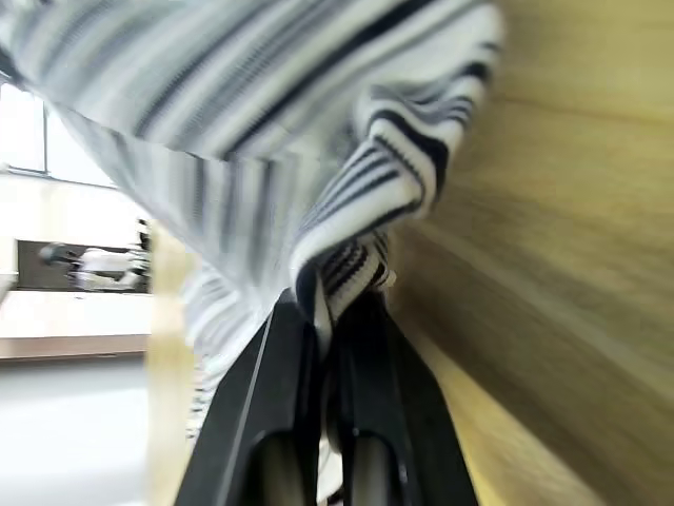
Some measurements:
From the lens, point x=621, y=147 is about 6.3 cm away.
Point x=654, y=178 is at a depth of 6.0 cm.
The distance separating point x=520, y=313 and point x=621, y=147 is roughly 3.9 cm.
Point x=613, y=354 is at a depth of 6.4 cm.
Relative to the camera, point x=484, y=462 sits at a depth of 8.1 cm.
Seen from the camera, point x=632, y=104 lies at a depth of 6.3 cm.
